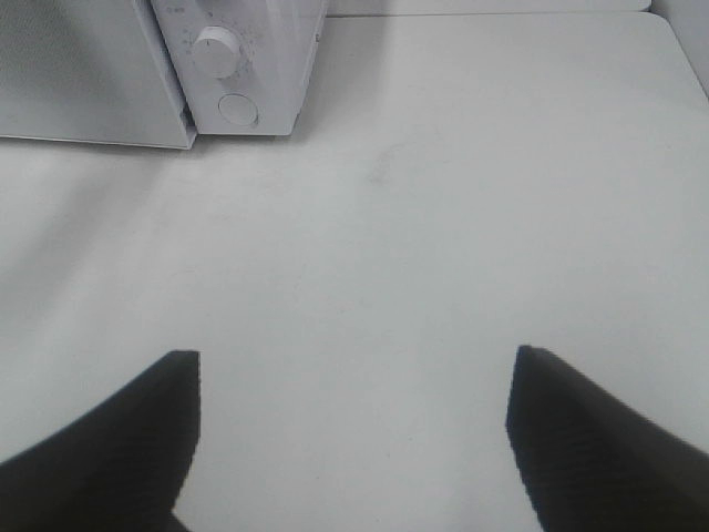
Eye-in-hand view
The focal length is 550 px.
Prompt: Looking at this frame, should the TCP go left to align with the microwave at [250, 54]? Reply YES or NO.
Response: YES

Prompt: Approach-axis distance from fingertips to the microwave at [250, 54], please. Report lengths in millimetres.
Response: Around 389 millimetres to go.

